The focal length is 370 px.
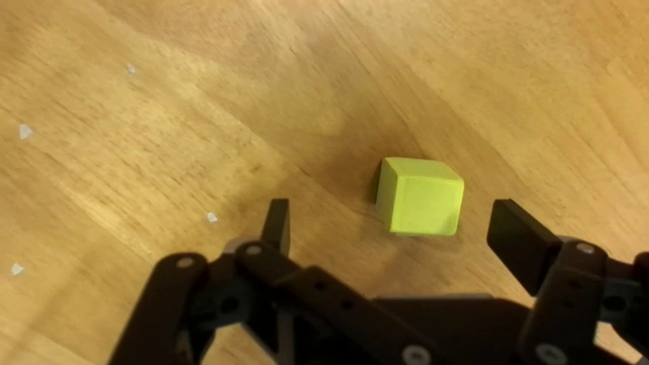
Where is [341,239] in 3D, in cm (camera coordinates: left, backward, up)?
(-0.8, -20.5, -3.1)

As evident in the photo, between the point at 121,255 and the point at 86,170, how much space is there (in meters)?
0.046

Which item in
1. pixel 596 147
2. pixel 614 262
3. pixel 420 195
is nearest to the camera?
pixel 614 262

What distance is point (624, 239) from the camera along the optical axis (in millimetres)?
226

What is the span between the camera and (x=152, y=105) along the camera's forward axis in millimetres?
180

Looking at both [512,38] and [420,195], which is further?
[512,38]

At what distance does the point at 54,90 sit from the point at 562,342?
0.213m

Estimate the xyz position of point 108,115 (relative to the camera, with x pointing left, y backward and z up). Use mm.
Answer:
(104, -179, 33)

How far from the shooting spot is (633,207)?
222 mm

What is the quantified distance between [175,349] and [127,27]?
15.6 cm

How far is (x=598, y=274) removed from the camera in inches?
4.11

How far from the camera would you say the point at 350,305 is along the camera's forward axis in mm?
84

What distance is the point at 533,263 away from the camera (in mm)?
130

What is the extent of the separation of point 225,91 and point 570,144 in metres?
0.191

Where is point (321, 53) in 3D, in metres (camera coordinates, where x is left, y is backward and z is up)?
(0.002, -0.185, 0.065)

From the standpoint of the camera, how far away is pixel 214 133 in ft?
0.611

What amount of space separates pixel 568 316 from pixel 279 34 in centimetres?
16.1

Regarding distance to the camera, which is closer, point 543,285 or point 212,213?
point 543,285

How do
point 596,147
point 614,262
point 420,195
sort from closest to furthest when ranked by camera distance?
point 614,262 → point 420,195 → point 596,147

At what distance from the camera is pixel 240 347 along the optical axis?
0.692 feet

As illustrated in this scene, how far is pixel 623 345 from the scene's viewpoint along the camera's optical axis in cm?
24.6

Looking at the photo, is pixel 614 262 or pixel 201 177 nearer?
pixel 614 262

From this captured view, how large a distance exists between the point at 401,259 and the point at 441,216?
5.1 centimetres
